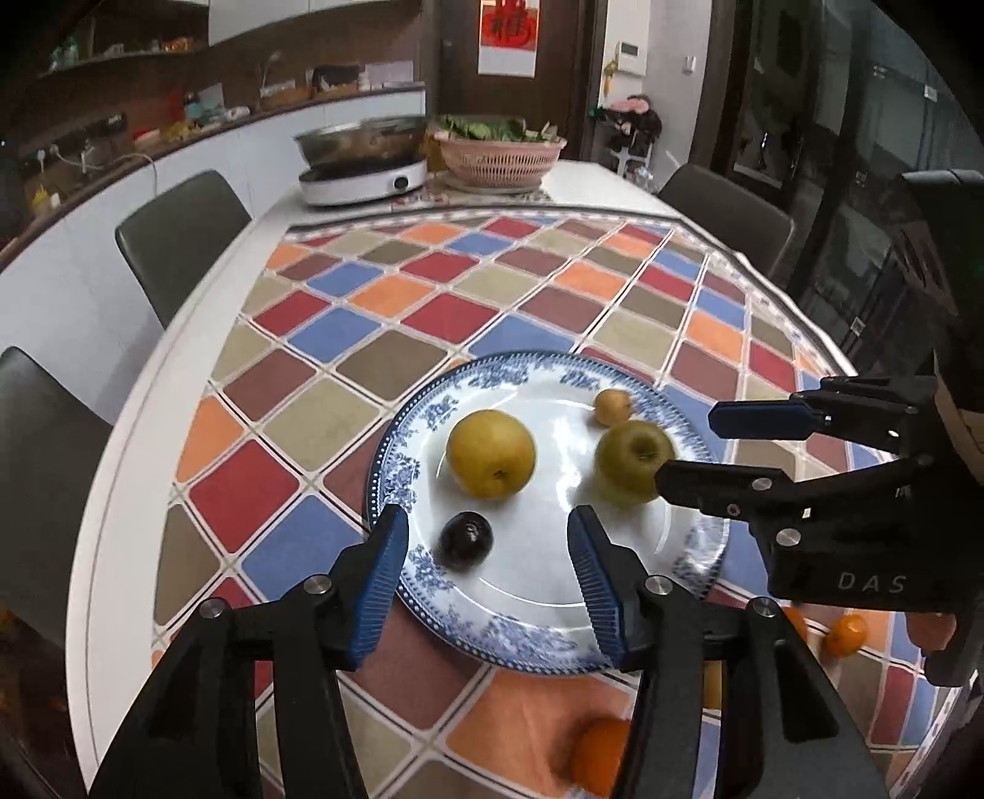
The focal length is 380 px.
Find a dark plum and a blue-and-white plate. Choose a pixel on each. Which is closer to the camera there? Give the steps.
Dark plum: at (466, 541), depth ≈ 17.5 cm
Blue-and-white plate: at (394, 455), depth ≈ 21.9 cm
Comparison: 17.5 < 21.9
Closer to the camera: dark plum
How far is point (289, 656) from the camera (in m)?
0.054
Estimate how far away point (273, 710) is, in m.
0.126
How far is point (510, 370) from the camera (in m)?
0.272
